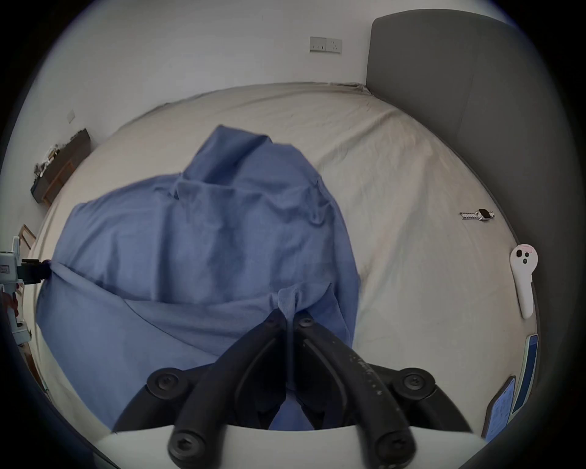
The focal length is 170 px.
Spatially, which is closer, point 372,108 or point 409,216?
point 409,216

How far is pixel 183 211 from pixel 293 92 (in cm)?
65.9

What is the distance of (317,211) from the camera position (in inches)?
6.69

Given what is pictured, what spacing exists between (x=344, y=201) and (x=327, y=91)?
27.49 inches

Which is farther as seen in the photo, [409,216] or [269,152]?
[269,152]

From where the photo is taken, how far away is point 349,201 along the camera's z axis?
0.612 ft

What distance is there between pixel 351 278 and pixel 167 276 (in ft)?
0.551

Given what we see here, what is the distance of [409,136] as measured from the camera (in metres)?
0.322

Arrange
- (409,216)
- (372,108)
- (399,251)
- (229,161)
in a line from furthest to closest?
(372,108), (229,161), (409,216), (399,251)

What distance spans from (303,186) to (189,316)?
0.557 ft

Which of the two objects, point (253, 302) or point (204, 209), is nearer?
point (253, 302)

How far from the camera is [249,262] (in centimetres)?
14.5

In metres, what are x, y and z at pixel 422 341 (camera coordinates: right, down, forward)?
(0.110, 0.090, 0.102)

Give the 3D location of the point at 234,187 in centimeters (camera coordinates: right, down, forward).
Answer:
(-6.8, -5.5, 18.9)

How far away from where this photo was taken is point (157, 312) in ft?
0.366

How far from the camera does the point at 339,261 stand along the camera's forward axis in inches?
5.54

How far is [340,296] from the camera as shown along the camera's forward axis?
126 millimetres

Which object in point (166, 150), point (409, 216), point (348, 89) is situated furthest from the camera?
point (348, 89)

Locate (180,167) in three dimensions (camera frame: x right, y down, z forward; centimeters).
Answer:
(-19.1, -11.5, 24.0)

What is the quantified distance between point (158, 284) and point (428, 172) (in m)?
0.415

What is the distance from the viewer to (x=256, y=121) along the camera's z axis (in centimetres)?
33.4

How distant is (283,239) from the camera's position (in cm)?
15.4

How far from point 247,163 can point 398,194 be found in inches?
8.12
